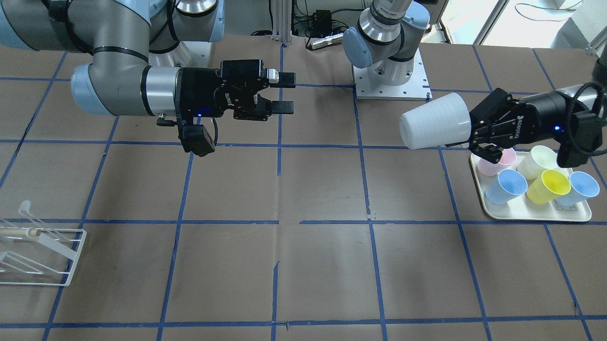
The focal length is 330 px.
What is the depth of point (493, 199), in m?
0.893
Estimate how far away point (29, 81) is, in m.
1.043
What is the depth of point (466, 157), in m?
0.982
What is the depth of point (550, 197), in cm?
86.9
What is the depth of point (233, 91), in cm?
49.1
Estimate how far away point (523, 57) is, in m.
1.214
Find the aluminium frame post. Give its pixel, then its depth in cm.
(281, 9), 109.2 cm
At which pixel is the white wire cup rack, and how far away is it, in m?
(32, 254), 0.780 m
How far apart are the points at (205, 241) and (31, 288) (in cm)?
38.7
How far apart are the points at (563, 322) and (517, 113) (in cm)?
57.8
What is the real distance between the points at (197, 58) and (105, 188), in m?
0.519
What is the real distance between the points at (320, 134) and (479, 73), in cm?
62.8
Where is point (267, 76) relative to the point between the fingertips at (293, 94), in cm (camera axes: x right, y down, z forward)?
-3.5, -1.1, -6.0
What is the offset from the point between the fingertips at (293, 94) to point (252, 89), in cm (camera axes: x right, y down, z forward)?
-5.8, 0.5, -4.8
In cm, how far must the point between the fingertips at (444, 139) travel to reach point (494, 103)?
8.6
